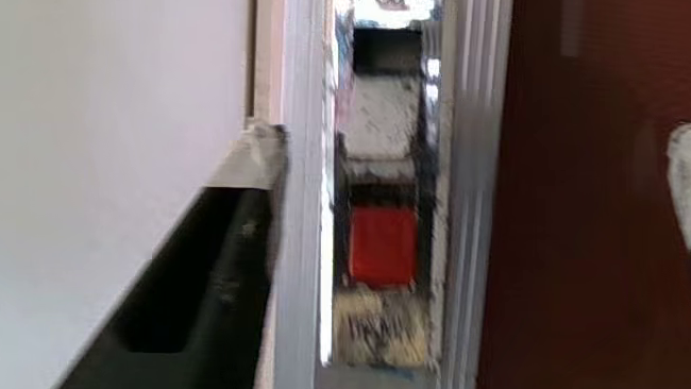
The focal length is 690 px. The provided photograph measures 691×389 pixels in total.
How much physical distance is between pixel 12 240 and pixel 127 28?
0.187m

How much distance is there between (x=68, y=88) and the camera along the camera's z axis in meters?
0.492

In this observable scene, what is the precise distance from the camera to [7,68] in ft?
1.650

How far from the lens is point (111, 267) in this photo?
51.3cm

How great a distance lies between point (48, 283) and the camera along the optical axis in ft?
1.746

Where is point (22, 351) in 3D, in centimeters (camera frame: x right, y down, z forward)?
(-24.2, 11.8, 55.3)

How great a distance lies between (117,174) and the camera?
1.625 feet

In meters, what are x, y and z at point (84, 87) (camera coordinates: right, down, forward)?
(-0.177, -0.074, 0.488)

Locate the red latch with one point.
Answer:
(383, 246)

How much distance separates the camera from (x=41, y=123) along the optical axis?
0.505m

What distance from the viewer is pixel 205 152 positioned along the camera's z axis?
471mm

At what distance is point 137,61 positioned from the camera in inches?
18.55
